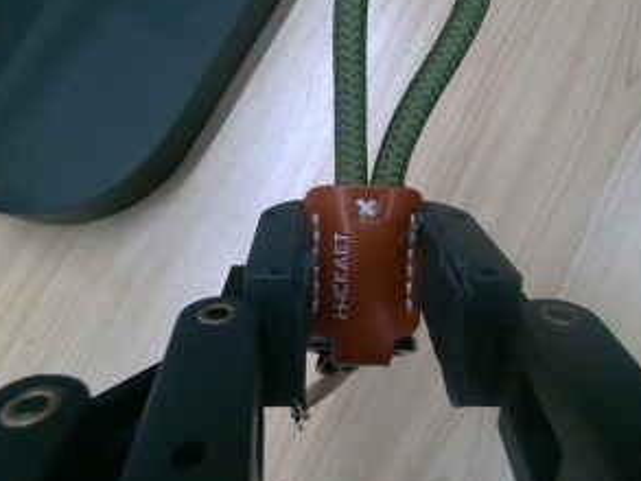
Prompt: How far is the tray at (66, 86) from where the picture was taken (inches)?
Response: roughly 10.1 in

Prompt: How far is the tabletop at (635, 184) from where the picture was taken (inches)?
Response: roughly 9.2 in

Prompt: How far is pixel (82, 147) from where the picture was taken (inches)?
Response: roughly 9.9 in

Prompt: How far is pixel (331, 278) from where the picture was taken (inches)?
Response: roughly 3.7 in

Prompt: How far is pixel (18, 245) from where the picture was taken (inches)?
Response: roughly 9.7 in

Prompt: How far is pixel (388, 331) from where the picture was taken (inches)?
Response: roughly 3.7 in

